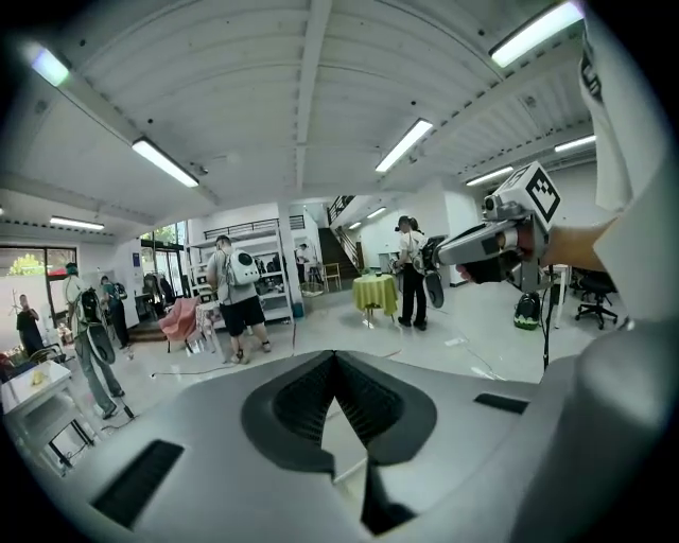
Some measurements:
Question: Can you tell how far the spot at (349, 299) is from the camera? Use m.
Answer: 3.92 m

Question: Which one is closer to the lens, the spot at (259, 335) or the spot at (456, 300), in this image?
Answer: the spot at (259, 335)

Question: The spot at (421, 349) and the spot at (326, 128): distance? Use m.
Answer: 2.97 m

Question: So how much further back is the spot at (328, 317) than the spot at (326, 128), then? Use m.
Answer: 1.26 m

Question: Which is the more faraway one, the spot at (267, 332) or the spot at (421, 349)?
Answer: the spot at (267, 332)

Question: Tell me the distance between the spot at (328, 317) and the spot at (349, 299). Use m.
Answer: 1.08 m

